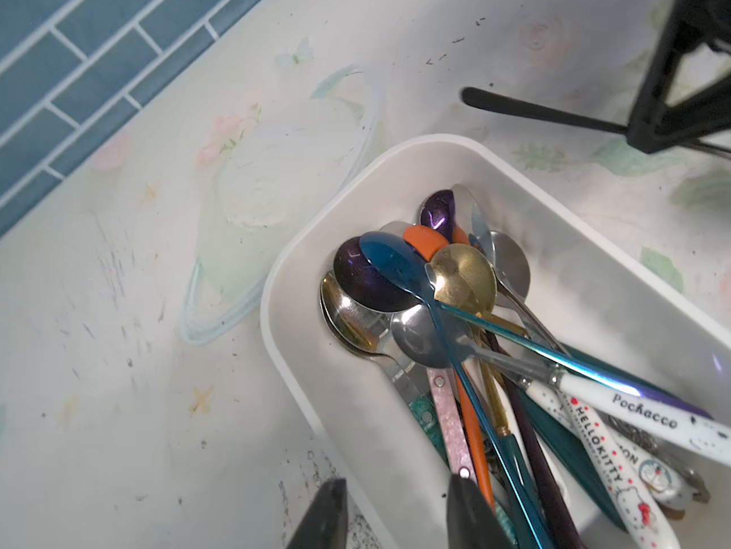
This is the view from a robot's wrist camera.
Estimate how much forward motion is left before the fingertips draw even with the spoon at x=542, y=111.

246 mm

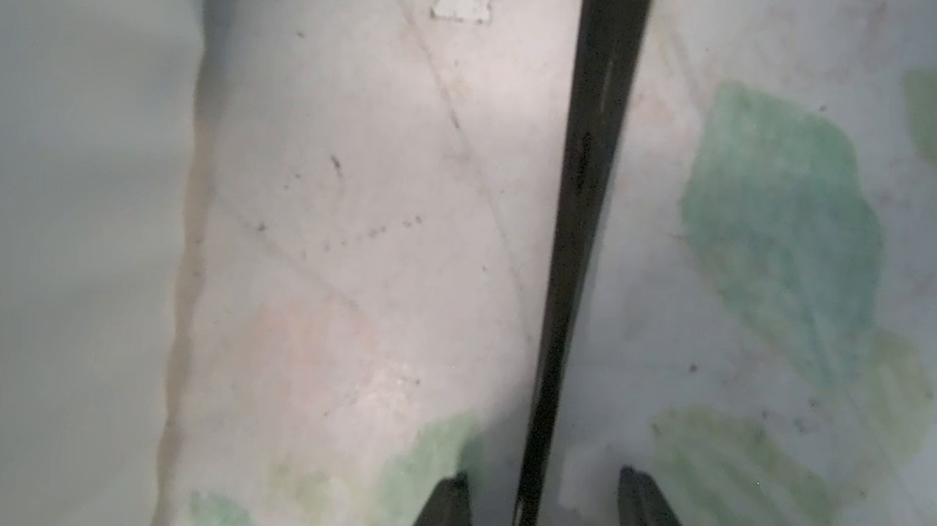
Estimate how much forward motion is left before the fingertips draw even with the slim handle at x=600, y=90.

21 mm

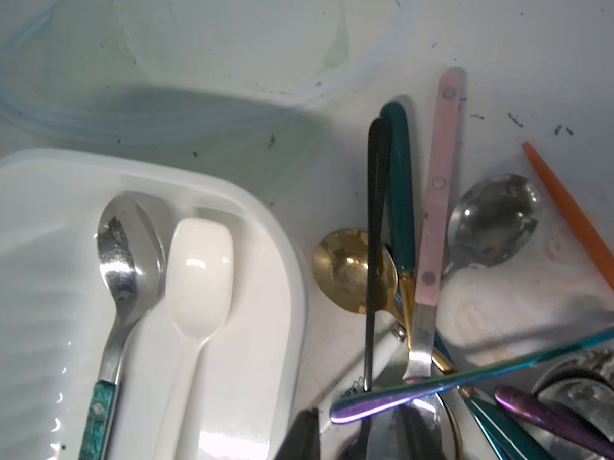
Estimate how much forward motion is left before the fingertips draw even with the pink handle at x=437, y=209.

102 mm

